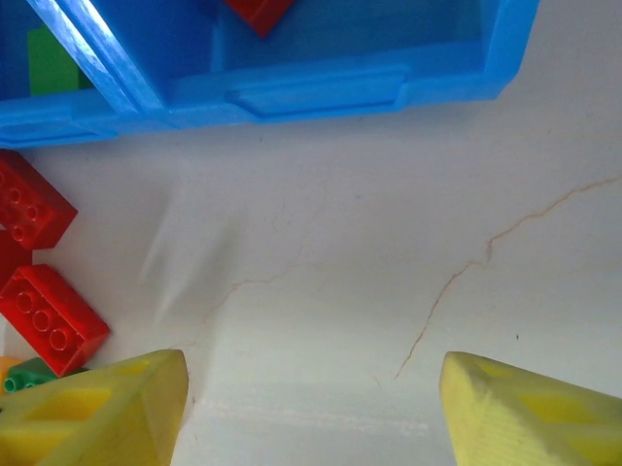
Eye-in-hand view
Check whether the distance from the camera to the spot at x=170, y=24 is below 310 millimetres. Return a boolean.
true
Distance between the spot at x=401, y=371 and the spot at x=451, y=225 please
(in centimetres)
around 8.1 centimetres
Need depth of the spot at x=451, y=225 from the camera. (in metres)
around 0.194 metres
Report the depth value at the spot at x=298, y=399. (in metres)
around 0.216 metres
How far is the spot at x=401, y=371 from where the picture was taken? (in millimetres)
around 202 millimetres
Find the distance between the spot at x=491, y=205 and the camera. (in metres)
around 0.190 metres
